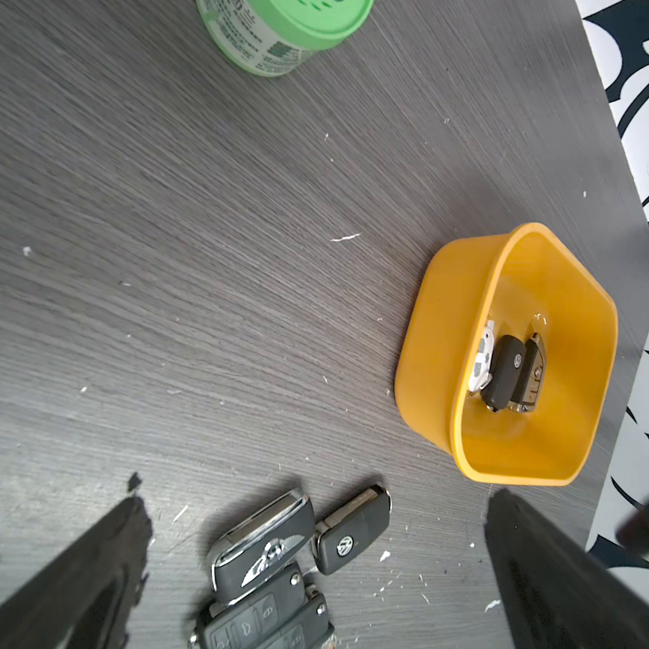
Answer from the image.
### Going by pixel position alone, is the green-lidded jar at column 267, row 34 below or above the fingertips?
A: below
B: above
B

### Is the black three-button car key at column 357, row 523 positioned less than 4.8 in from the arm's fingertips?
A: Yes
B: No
B

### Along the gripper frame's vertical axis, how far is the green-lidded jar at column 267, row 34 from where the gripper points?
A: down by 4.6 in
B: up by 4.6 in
B

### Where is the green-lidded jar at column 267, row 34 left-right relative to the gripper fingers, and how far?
Left by 0.7 in.

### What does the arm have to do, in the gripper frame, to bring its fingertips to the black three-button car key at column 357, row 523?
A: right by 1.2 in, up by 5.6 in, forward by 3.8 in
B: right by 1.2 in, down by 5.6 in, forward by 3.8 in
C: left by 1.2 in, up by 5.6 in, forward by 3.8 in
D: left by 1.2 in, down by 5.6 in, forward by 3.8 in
B

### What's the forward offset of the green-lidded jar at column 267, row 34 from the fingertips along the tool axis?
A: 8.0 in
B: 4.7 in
B

